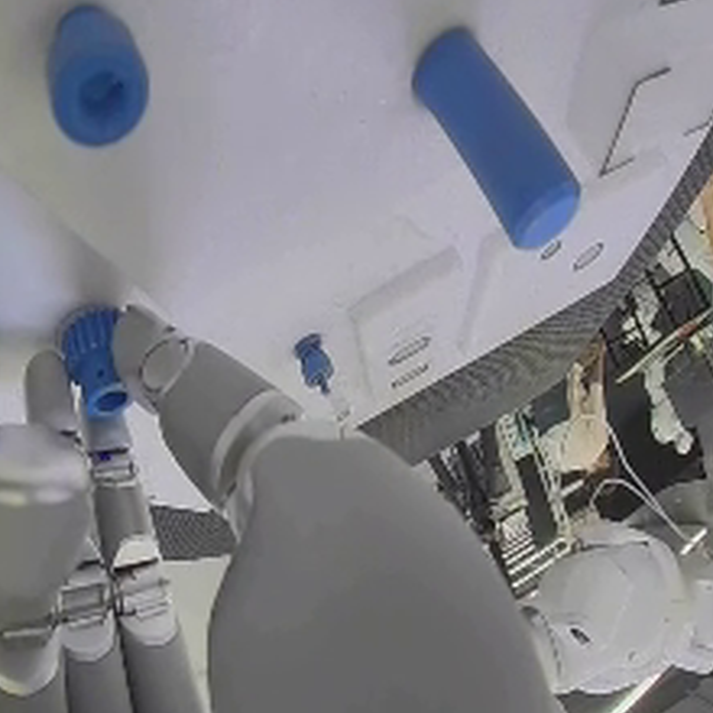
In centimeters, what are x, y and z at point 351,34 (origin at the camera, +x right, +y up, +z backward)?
(0.2, 5.1, -8.2)

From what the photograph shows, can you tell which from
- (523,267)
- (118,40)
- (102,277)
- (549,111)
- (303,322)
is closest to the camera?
(118,40)

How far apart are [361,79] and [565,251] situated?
189 mm

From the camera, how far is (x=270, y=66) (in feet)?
0.262

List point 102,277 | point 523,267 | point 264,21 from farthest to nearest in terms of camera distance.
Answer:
point 523,267 > point 102,277 > point 264,21

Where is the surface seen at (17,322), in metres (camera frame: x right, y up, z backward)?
(-0.088, 0.012, -0.095)

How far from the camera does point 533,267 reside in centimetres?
24.4

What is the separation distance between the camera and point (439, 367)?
0.304 meters

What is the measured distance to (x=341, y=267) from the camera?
16.5 centimetres

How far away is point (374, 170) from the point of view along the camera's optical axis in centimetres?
11.9

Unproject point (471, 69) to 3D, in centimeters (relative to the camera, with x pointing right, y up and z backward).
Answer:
(2.6, 4.8, -8.9)

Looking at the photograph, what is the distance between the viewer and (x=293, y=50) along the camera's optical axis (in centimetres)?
7.9

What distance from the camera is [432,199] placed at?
0.516 ft

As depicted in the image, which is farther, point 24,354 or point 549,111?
point 549,111

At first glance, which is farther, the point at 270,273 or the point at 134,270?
the point at 270,273

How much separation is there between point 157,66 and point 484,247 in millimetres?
162

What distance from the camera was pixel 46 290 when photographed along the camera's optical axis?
9.4 cm

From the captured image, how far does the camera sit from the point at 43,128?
0.064 m

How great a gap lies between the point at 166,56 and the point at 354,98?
0.042 meters

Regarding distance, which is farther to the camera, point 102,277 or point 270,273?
point 270,273

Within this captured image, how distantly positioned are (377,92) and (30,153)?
0.072m

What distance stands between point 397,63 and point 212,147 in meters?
0.042

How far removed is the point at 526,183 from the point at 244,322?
0.347 feet
